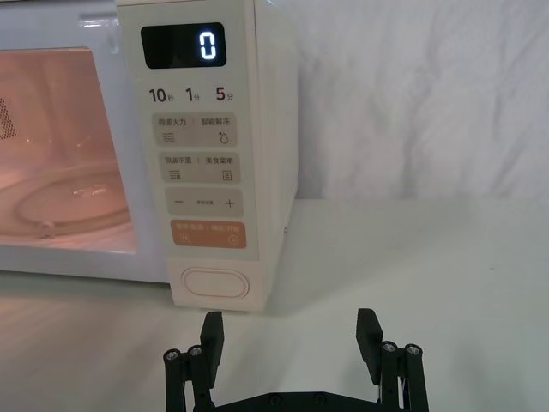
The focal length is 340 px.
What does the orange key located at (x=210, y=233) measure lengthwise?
I'd say 2.3 in.
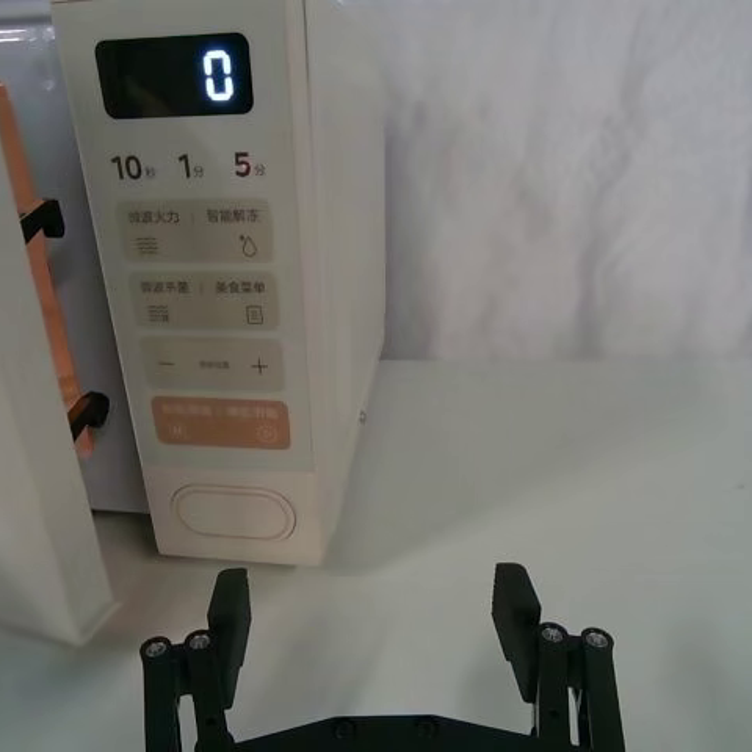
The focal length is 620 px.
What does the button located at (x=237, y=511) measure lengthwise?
I'd say 2.2 in.
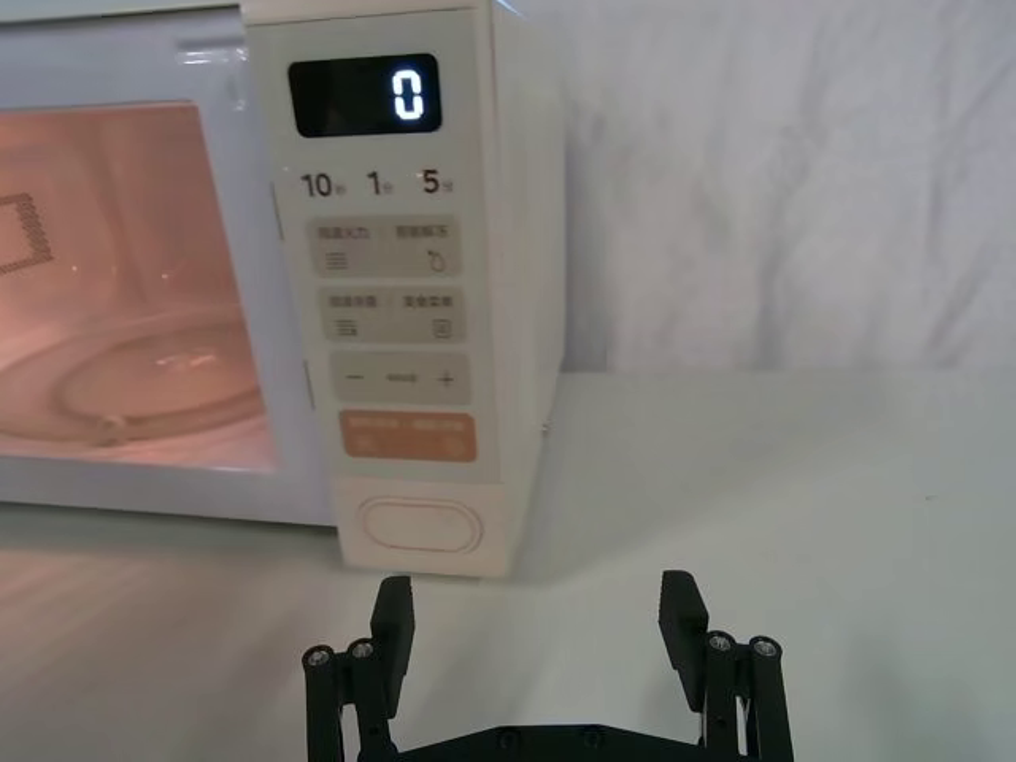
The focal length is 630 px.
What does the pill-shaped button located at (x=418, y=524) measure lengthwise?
I'd say 2.2 in.
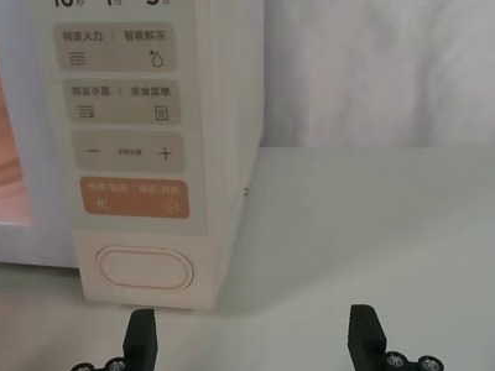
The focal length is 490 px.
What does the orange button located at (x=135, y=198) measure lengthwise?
I'd say 2.3 in.
